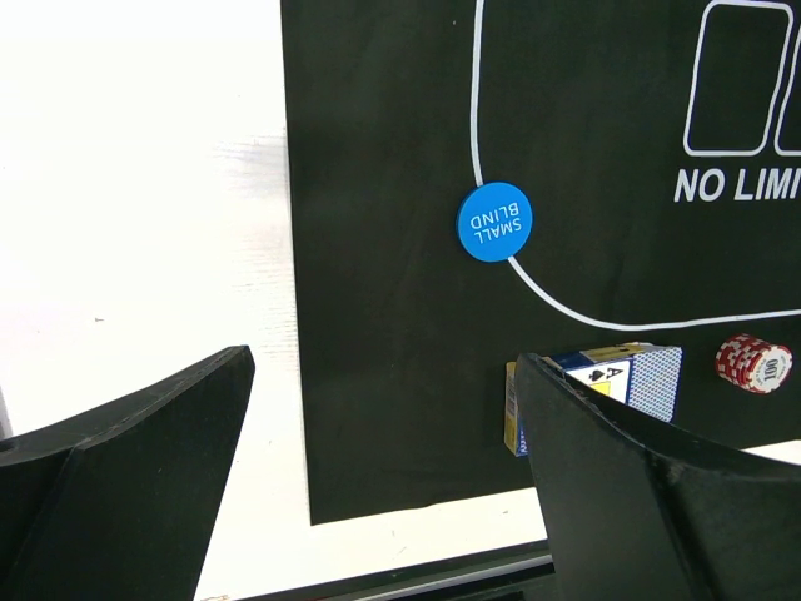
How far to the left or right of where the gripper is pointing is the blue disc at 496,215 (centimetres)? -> 6cm to the right
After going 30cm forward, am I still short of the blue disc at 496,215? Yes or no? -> No
